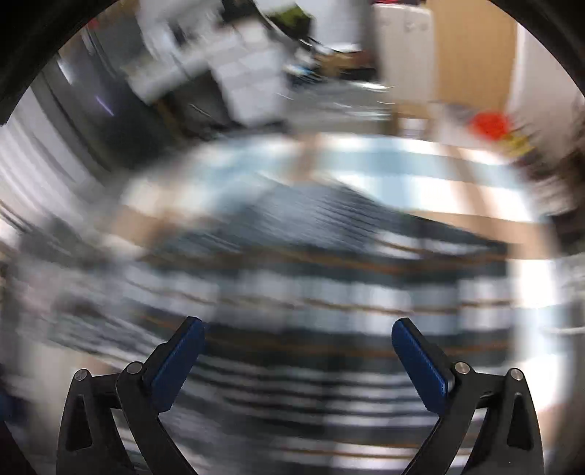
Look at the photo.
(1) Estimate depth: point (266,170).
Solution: 30.5 centimeters
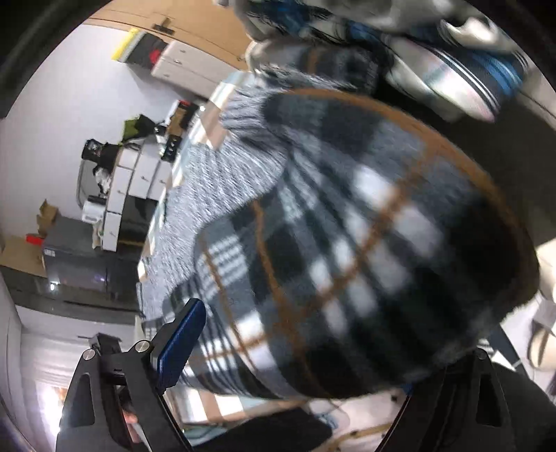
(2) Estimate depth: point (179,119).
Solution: 103.5 centimeters
